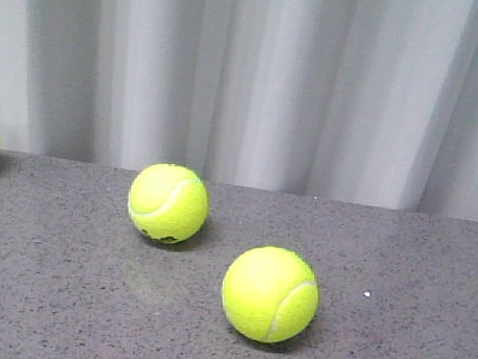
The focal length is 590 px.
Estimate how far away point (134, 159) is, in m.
0.626
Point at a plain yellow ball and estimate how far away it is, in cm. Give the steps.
Pixel: (269, 284)
Opposite edges: (222, 294), (318, 294)
Size in pixels = 318 - 222 = 96 px
Physical size ≈ 6.6 cm
Distance = focal length × physical size / size in pixels = 590 × 6.6 / 96 = 40.6 cm
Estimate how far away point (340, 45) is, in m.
0.574
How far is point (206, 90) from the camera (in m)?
0.597
